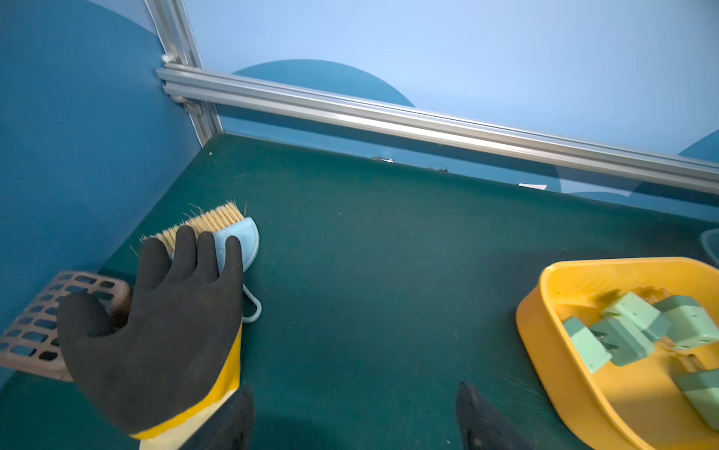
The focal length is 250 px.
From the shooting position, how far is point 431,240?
1.085 feet

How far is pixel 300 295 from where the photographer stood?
0.27m

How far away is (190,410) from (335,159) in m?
0.34

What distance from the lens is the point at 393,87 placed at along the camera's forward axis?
0.38 metres

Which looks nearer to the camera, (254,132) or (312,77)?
(312,77)

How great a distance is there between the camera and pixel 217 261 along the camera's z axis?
27.4 centimetres

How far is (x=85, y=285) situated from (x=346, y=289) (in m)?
0.24

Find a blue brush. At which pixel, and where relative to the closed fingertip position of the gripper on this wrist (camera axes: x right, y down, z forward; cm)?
(248, 238), offset (-12.6, -5.1, 20.0)

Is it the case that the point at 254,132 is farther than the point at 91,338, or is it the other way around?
the point at 254,132

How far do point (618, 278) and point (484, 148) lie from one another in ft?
0.69

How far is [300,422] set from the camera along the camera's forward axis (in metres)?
0.21

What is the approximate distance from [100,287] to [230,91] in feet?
0.93

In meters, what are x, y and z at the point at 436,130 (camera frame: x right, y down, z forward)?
(0.116, -0.145, 0.362)

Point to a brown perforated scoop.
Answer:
(35, 331)

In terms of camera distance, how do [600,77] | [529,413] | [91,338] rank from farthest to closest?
1. [600,77]
2. [529,413]
3. [91,338]

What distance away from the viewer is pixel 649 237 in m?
0.38

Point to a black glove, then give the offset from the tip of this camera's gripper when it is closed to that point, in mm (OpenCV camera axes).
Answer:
(163, 320), offset (-157, 12, 111)

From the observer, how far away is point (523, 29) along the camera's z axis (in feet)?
1.01

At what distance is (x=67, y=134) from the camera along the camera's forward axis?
26.4 centimetres

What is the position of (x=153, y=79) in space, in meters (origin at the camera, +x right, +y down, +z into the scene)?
(-0.282, -0.209, 0.351)
